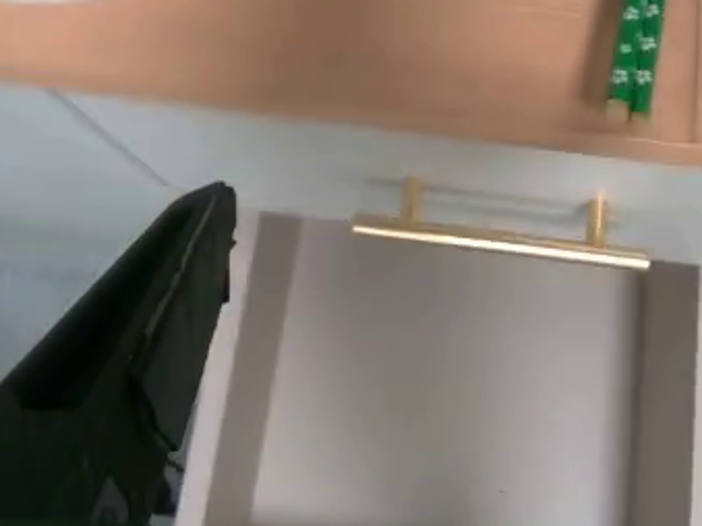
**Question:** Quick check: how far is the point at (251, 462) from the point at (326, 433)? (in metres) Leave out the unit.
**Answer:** 0.066

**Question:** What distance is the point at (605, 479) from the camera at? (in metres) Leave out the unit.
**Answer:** 0.569

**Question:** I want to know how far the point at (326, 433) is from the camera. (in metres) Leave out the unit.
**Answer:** 0.600

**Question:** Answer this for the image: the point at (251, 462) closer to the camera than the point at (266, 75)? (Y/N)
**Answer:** N

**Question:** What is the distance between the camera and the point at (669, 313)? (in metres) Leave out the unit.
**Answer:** 0.527

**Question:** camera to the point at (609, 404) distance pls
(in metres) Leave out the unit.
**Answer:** 0.580

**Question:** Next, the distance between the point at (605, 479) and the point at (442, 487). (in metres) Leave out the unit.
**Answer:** 0.142

